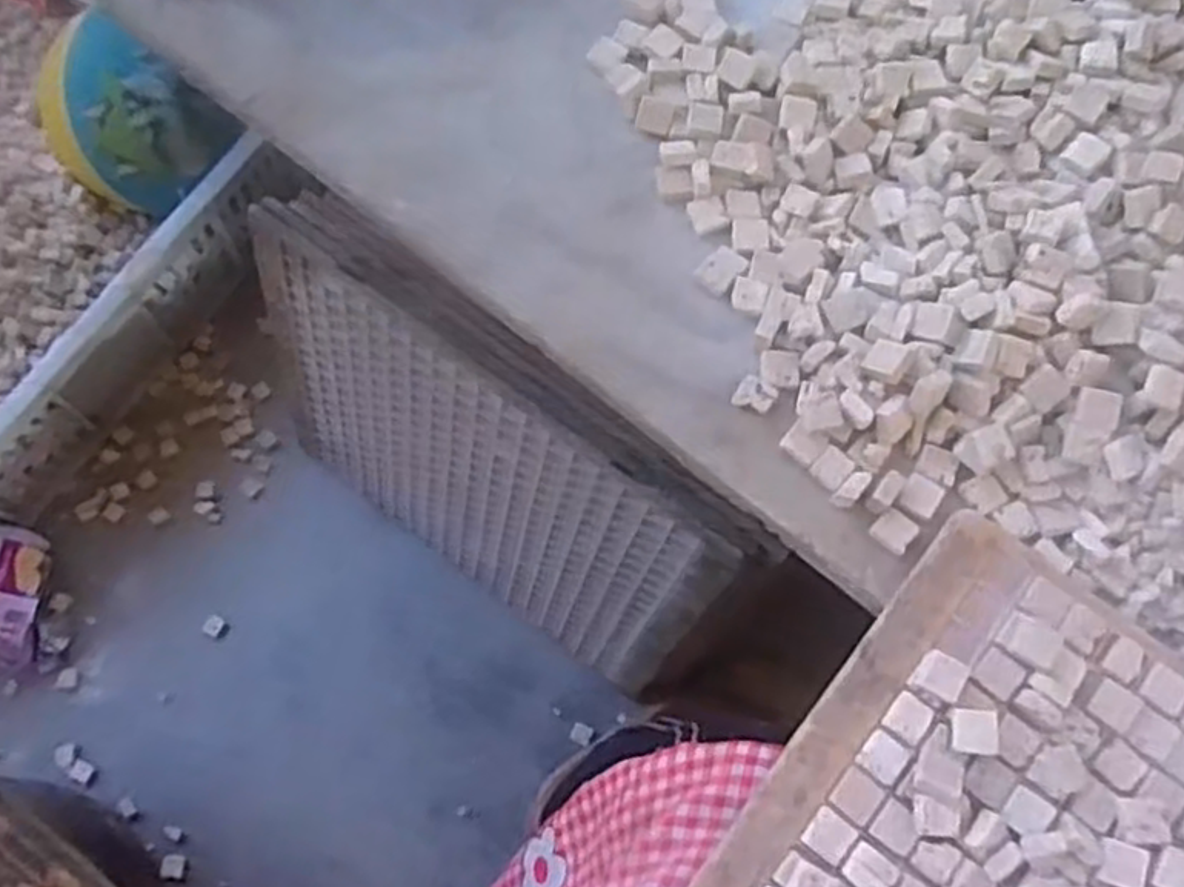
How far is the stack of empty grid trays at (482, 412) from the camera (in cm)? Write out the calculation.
Endpoints: (247, 221), (743, 600)
True size ≈ 44.5 cm
Size in pixels = √((743 - 247)² + (600 - 221)²) = 624 px
Focal length ≈ 1030 px
Distance from the camera = focal length × true size / size in pixels = 1030 × 44.5 / 624 = 73.5 cm
